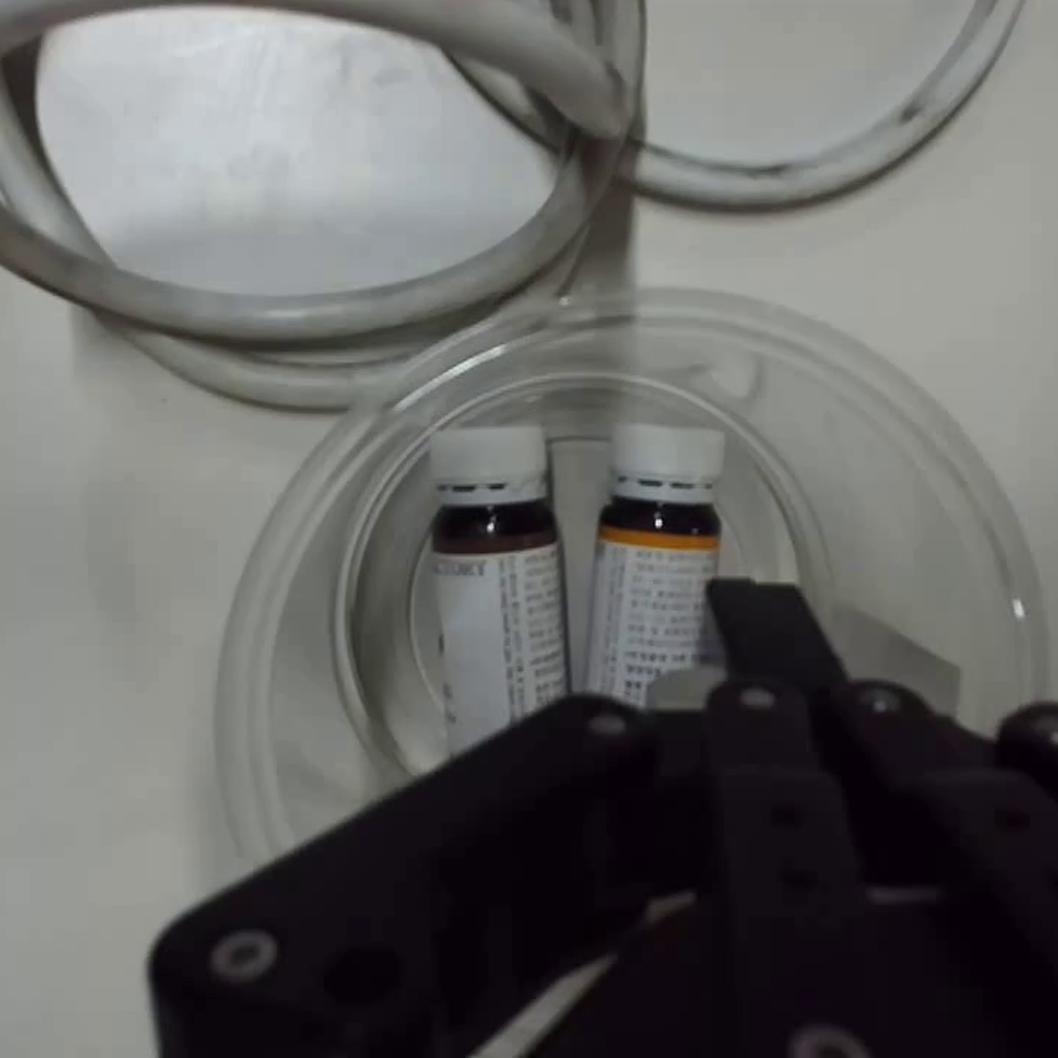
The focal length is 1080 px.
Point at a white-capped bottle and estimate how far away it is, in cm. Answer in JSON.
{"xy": [495, 615], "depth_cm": 19.7}
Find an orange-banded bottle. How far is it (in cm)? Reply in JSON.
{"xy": [657, 602], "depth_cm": 20.1}
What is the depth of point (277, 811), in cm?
22.2
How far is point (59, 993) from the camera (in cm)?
22.4
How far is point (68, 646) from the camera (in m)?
0.21
